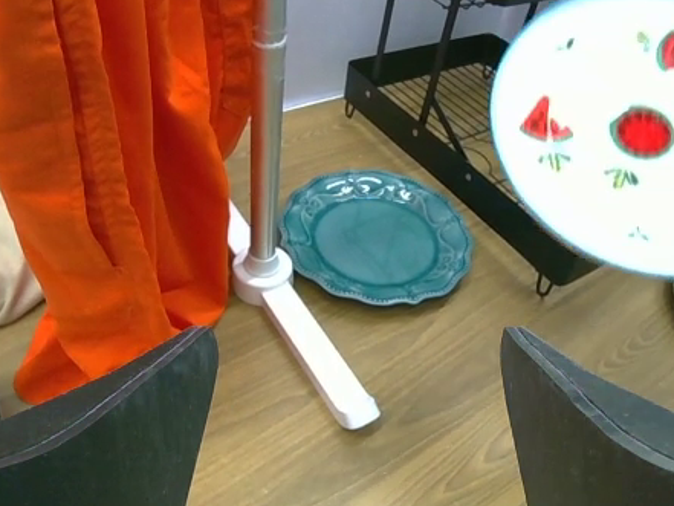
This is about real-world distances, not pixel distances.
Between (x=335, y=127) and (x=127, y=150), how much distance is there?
51.6 centimetres

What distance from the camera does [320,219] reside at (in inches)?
25.68

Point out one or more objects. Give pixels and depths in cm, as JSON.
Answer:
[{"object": "teal plate", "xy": [375, 234], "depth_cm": 64.8}]

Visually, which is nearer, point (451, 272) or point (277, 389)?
point (277, 389)

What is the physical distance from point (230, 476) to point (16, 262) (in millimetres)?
265

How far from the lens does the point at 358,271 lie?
0.61m

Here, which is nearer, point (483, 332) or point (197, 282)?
point (197, 282)

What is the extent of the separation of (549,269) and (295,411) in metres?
0.29

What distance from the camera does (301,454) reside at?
474 mm

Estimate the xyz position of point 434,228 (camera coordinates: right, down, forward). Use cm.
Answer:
(10.9, -2.7, 66.1)

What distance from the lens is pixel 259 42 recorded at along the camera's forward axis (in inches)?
15.99

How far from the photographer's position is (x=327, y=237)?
636 mm

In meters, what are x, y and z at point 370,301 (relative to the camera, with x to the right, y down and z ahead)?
(0.032, 0.046, 0.563)

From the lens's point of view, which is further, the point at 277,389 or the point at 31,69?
the point at 277,389

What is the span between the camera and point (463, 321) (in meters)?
0.59

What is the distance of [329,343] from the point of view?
1.726ft

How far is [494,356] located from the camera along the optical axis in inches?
22.06

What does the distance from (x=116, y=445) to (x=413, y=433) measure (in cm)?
43.0
